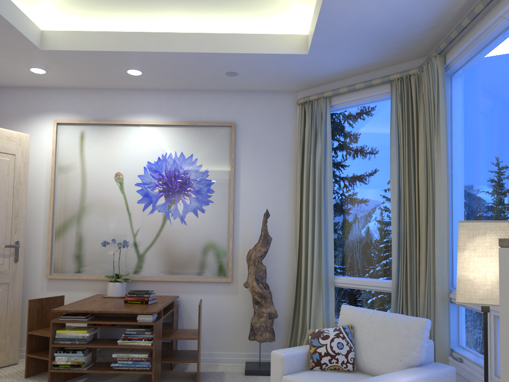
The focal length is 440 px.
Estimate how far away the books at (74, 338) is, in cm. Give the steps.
Endpoints: (54, 338), (92, 337)
Actual size ≈ 27.2 cm
Apparent size = sqrt((92 - 54)^2 + (338 - 337)^2) = 38 px
Distance = focal length * actual size / apparent size = 440 * 27.2 / 38 = 314.9 cm
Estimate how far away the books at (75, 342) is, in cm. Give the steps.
Endpoints: (53, 341), (90, 341)
Actual size ≈ 26.9 cm
Apparent size = 90 - 53 = 37 px
Distance = focal length * actual size / apparent size = 440 * 26.9 / 37 = 319.9 cm
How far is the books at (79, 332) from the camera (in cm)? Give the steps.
Endpoints: (56, 331), (97, 331)
Actual size ≈ 29.7 cm
Apparent size = 97 - 56 = 41 px
Distance = focal length * actual size / apparent size = 440 * 29.7 / 41 = 318.7 cm
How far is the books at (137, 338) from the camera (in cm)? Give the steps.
Endpoints: (121, 337), (152, 338)
Actual size ≈ 22.7 cm
Apparent size = sqrt((152 - 121)^2 + (338 - 337)^2) = 31 px
Distance = focal length * actual size / apparent size = 440 * 22.7 / 31 = 322.2 cm
